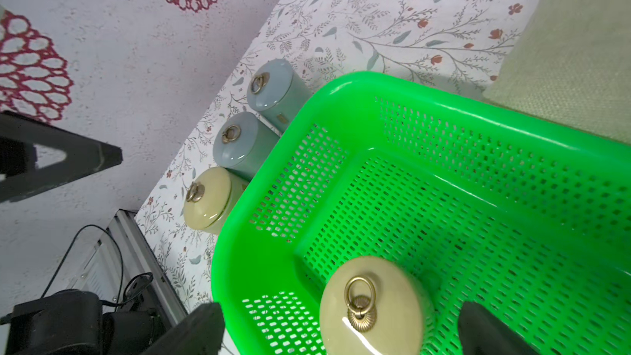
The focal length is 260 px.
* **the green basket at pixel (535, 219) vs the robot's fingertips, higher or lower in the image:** higher
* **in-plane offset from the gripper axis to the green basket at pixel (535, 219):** 0.180 m right and 0.053 m down
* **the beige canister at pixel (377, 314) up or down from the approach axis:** down
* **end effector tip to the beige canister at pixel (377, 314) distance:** 0.098 m
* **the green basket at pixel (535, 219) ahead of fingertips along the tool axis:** 0.134 m
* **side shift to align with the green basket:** 0.180 m right
